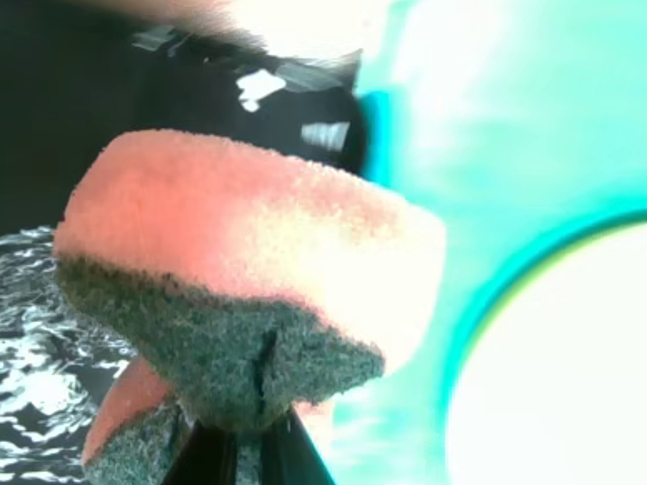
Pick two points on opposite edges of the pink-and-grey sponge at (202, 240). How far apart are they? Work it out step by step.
Actual size ≈ 4.6 cm
Edge pixels: (141, 132), (294, 403)
Apparent size = √((294 − 141)² + (403 − 132)²) = 311 px
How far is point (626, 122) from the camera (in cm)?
21.7
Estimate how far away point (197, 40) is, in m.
0.196
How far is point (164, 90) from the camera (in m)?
0.202
